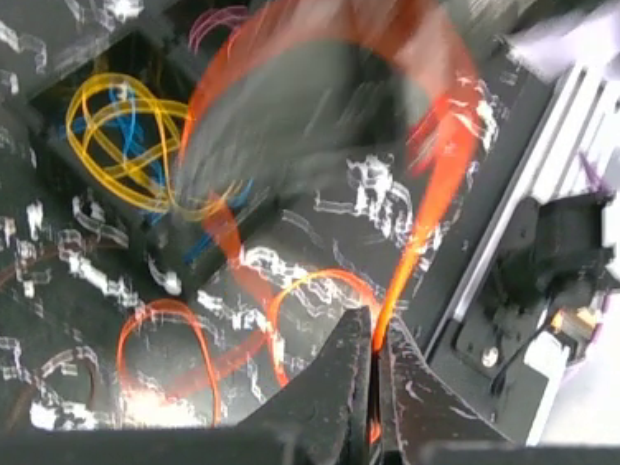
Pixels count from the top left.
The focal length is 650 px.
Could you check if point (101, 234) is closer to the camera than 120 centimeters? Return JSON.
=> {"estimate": true}
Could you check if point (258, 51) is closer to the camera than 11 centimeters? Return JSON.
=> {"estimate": false}
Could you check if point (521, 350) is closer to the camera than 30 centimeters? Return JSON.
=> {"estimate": false}
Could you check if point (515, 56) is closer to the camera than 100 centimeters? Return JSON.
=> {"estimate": true}
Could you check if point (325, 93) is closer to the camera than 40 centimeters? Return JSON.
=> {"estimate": true}
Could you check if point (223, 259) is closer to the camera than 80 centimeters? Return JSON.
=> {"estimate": true}
